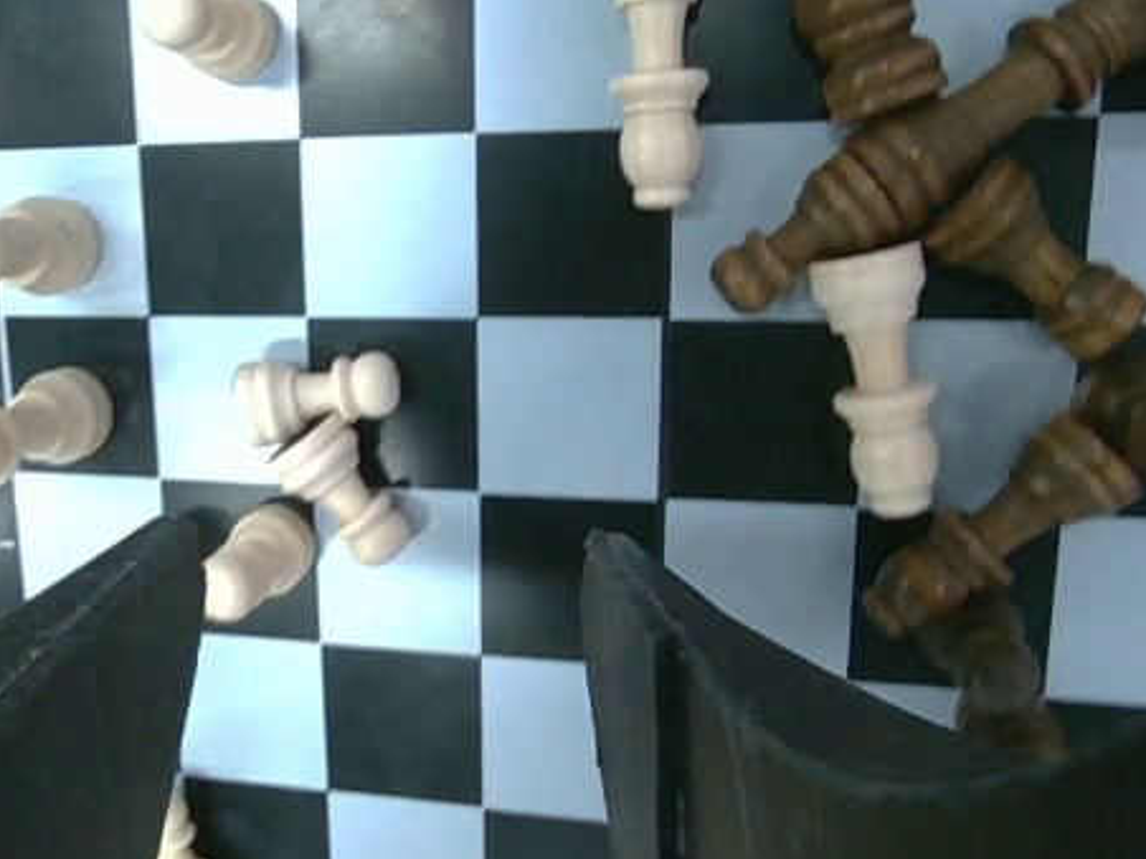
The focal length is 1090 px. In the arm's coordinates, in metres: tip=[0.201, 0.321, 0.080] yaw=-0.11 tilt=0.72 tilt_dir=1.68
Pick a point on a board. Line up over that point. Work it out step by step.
Board: pixel (356, 206)
Where the gripper would land: (453, 469)
Offset right in the picture ≈ -0.017 m
Offset up in the picture ≈ 0.046 m
Picture right, in the arm's axes = (cos(yaw), sin(yaw)) = (cos(-0.11), sin(-0.11)) = (0.994, -0.110)
Picture up, in the arm's axes = (-sin(yaw), cos(yaw)) = (0.110, 0.994)
Move = offset right * picture right + offset up * picture up = -0.017 * (0.994, -0.110) + 0.046 * (0.110, 0.994) = (-0.012, 0.048) m
Target = tip + move = (0.201, 0.321) + (-0.012, 0.048) = (0.189, 0.369) m
Length of the move = sqrt((-0.012)^2 + 0.048^2) = 0.049 m
Lined up to begin with (within 0.02 m)? 0.049 >= 0.02, so no
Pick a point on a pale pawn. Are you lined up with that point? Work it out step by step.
Pale pawn: pixel (287, 396)
Where the gripper would land: (453, 469)
Offset right in the picture ≈ -0.027 m
Offset up in the picture ≈ 0.014 m
Picture right, in the arm's axes = (cos(yaw), sin(yaw)) = (cos(-0.11), sin(-0.11)) = (0.994, -0.110)
Picture up, in the arm's axes = (-sin(yaw), cos(yaw)) = (0.110, 0.994)
Move = offset right * picture right + offset up * picture up = -0.027 * (0.994, -0.110) + 0.014 * (0.110, 0.994) = (-0.025, 0.017) m
Target = tip + move = (0.201, 0.321) + (-0.025, 0.017) = (0.176, 0.338) m
Length of the move = sqrt((-0.025)^2 + 0.017^2) = 0.030 m
Lined up (within 0.02 m)? 0.030 >= 0.02, so no
